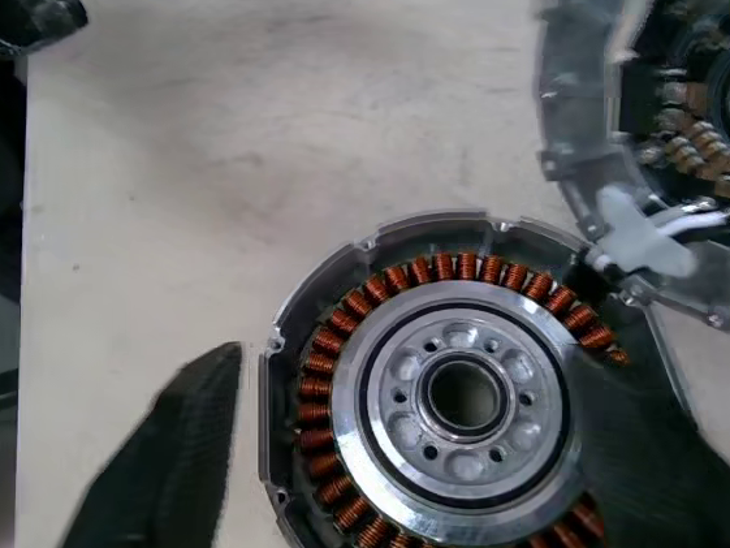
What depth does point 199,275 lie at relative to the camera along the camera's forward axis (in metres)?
0.156

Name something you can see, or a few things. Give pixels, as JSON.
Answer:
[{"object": "motor housing", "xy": [457, 401]}]

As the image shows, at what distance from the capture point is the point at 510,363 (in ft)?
0.379

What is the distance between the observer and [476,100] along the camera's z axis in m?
0.176

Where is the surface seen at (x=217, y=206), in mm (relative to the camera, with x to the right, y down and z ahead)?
(-48, -22, 167)

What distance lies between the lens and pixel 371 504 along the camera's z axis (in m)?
0.107

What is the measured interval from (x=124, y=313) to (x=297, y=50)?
0.387 feet

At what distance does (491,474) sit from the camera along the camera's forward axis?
0.348ft

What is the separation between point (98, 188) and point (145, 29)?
8.2cm

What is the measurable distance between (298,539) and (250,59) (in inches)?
6.73

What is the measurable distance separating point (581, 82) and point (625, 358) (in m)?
0.056

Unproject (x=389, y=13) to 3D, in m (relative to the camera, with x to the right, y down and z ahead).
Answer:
(0.010, -0.102, 0.202)

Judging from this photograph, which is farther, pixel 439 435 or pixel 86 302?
pixel 86 302

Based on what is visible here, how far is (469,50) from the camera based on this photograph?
0.188 meters

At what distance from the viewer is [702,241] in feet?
0.311

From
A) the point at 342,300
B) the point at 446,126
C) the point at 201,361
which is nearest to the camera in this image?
the point at 201,361

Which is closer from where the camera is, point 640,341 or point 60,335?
point 640,341

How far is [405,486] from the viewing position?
10.7cm
